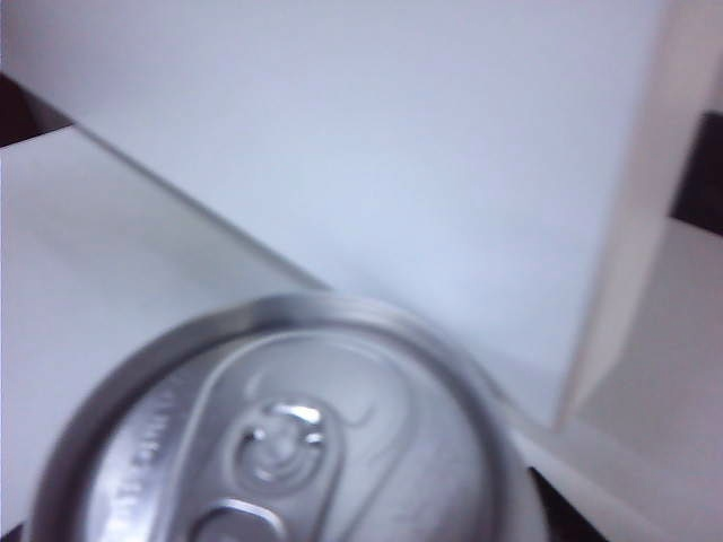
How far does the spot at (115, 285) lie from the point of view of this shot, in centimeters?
27.4 cm.

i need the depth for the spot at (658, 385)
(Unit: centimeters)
20.8 cm.

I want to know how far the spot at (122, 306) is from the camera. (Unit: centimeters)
25.9 cm.

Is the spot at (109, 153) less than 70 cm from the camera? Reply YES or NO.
YES.

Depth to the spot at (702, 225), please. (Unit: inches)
11.7 in.

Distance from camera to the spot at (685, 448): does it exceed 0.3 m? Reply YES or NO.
NO.

